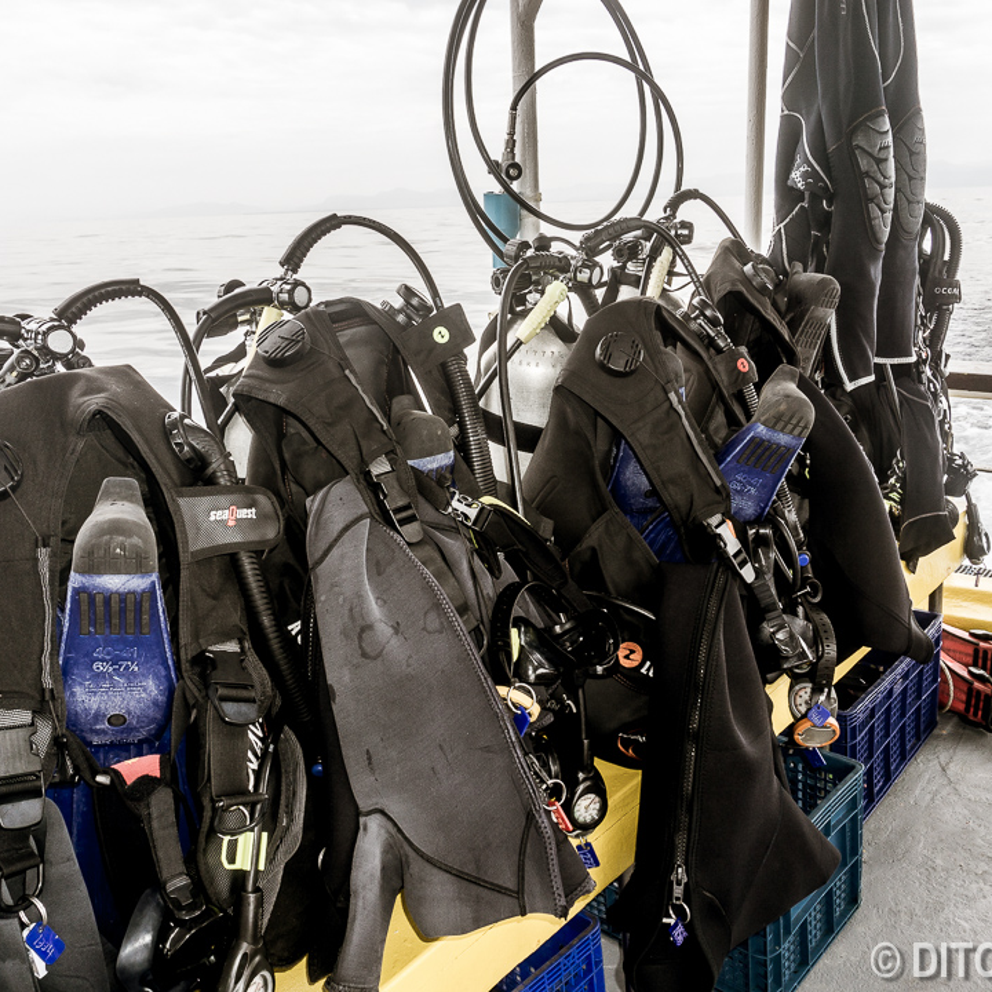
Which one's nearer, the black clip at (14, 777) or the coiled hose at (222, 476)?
the black clip
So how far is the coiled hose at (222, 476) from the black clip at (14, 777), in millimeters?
332 millimeters
